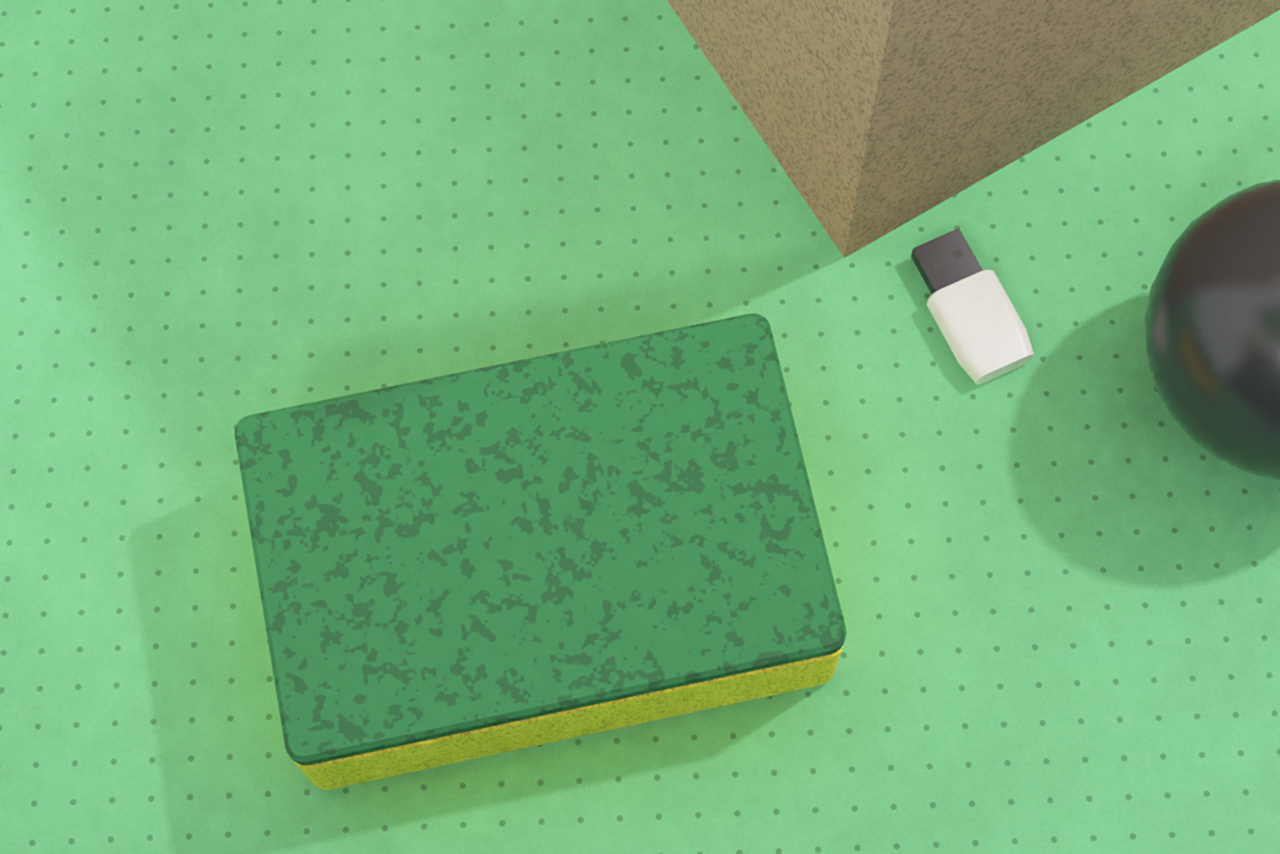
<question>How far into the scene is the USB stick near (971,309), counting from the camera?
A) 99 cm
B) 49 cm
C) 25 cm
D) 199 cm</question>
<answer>B) 49 cm</answer>
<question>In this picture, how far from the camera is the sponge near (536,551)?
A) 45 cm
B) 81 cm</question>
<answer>A) 45 cm</answer>
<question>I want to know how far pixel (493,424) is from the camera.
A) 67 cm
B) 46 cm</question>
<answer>B) 46 cm</answer>
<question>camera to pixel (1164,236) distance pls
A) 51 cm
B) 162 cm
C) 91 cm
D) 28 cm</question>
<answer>A) 51 cm</answer>
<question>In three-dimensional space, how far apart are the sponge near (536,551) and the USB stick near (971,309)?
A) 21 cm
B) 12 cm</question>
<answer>B) 12 cm</answer>
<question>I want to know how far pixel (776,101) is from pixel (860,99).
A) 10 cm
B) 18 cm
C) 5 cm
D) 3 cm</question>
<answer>C) 5 cm</answer>
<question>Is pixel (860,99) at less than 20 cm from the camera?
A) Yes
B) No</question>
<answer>B) No</answer>
